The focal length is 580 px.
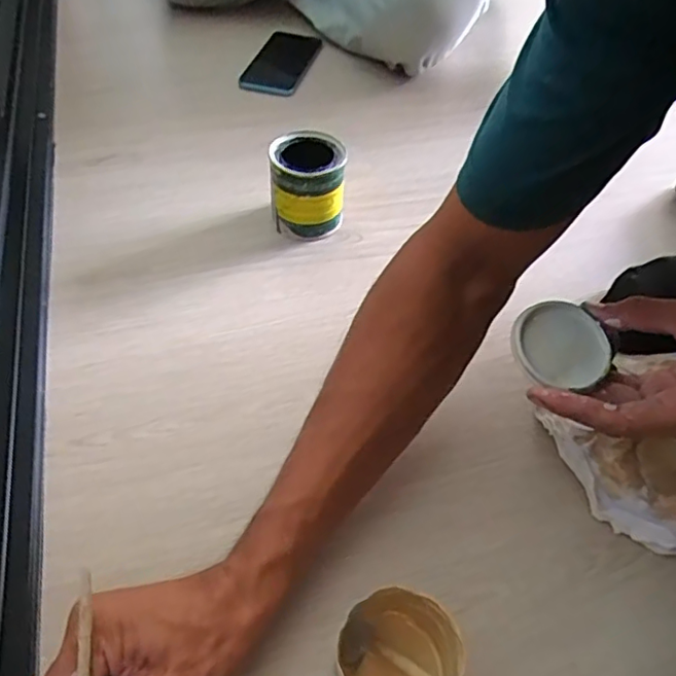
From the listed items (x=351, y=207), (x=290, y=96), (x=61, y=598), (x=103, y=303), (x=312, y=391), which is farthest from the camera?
(x=290, y=96)

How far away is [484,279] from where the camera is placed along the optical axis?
14.60 inches

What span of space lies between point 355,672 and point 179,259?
387 mm

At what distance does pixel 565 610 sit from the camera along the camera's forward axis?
14.68 inches

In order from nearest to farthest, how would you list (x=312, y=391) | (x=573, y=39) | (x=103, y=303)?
(x=573, y=39), (x=312, y=391), (x=103, y=303)

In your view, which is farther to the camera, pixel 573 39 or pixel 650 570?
pixel 650 570

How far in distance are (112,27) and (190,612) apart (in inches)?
32.04

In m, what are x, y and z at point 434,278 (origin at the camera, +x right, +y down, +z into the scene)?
(0.059, -0.036, 0.361)

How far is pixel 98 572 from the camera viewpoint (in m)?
0.366

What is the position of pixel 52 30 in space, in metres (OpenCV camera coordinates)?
(-0.387, -0.417, 0.797)

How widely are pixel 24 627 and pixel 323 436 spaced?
224 mm

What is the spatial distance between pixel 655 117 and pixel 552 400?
0.504 ft

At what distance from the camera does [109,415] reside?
1.448 ft

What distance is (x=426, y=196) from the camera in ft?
2.086

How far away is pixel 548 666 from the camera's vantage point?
0.352 meters

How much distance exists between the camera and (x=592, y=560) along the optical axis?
1.294 ft

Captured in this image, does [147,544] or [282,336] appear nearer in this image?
[147,544]

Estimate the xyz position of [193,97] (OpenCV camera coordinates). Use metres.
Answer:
(-0.181, -0.302, 0.740)

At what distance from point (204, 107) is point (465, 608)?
0.634m

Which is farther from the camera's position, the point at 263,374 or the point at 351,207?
the point at 351,207

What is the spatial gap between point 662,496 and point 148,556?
0.354 metres

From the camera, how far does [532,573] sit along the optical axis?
385mm

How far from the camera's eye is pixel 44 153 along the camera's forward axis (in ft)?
2.149
